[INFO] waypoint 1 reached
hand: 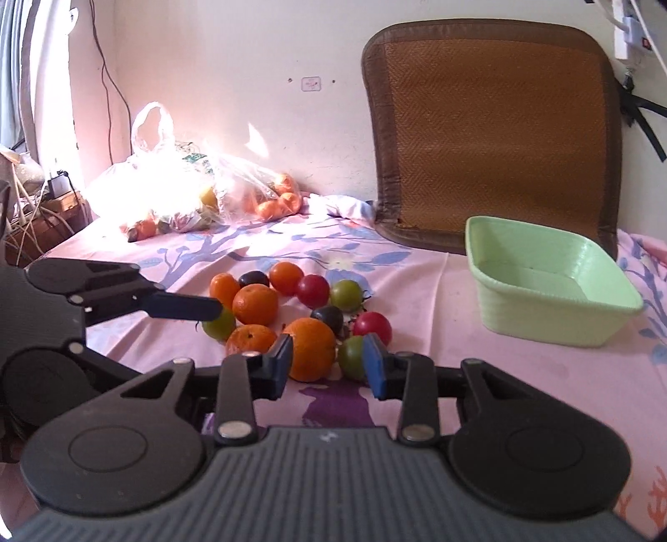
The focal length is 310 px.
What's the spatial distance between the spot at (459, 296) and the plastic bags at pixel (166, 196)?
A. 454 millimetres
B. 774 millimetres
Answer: A. 454 millimetres
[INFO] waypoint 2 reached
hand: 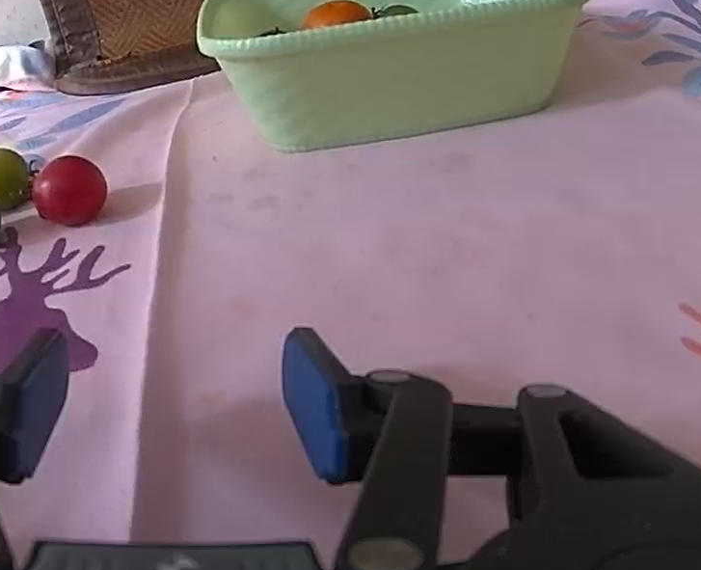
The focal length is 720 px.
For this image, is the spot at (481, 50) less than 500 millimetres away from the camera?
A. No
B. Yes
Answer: B. Yes
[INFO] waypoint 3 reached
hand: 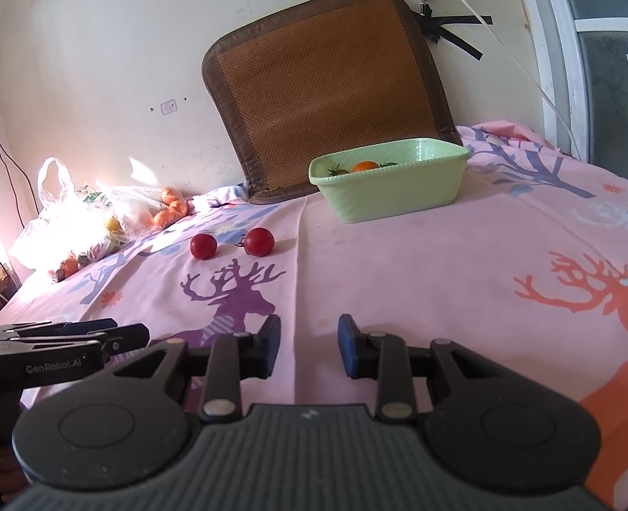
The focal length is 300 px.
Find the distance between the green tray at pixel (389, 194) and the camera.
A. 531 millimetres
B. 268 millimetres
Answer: B. 268 millimetres
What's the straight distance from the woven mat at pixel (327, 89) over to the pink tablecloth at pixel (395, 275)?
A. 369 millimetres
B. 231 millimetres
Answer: A. 369 millimetres
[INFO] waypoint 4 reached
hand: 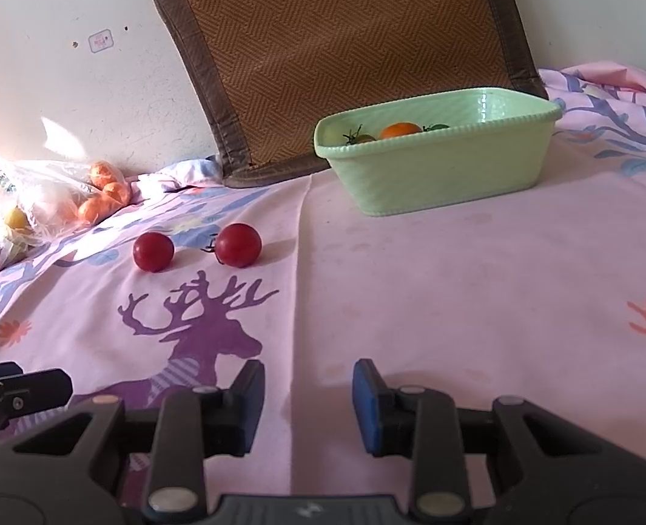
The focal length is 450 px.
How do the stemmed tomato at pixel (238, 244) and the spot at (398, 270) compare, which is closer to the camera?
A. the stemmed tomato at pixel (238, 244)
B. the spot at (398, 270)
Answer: B. the spot at (398, 270)
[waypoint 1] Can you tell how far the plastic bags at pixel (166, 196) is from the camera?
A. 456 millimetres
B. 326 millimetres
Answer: A. 456 millimetres
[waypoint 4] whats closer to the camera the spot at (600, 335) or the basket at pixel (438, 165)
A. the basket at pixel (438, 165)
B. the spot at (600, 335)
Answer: B. the spot at (600, 335)
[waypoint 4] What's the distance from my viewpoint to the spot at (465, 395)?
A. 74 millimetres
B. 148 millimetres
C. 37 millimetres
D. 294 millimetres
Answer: B. 148 millimetres
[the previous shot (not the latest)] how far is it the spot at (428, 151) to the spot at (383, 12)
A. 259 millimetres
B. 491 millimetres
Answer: A. 259 millimetres
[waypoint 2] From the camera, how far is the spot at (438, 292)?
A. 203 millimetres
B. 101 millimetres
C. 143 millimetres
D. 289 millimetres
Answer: A. 203 millimetres
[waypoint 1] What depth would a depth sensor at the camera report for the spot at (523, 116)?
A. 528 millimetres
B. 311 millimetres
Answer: B. 311 millimetres
